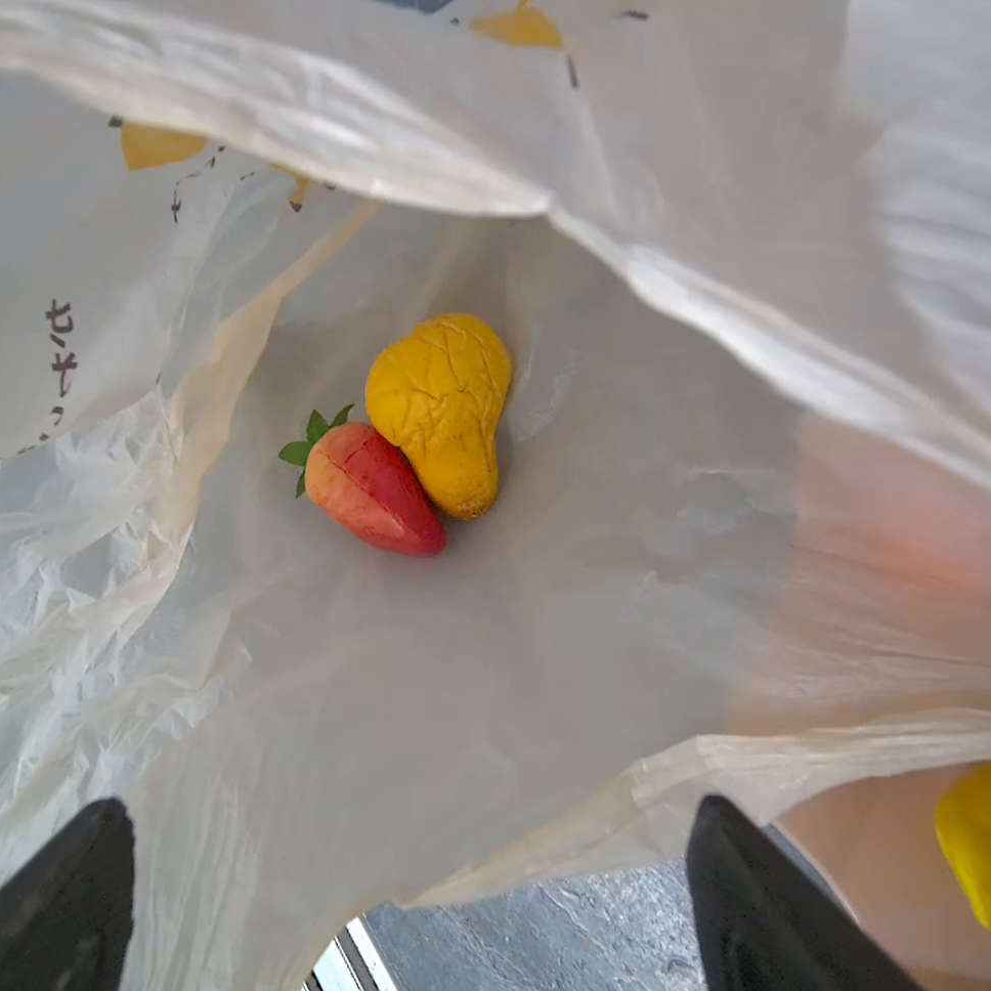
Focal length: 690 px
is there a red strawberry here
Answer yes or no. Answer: yes
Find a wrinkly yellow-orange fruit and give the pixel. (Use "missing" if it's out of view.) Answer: 444,406
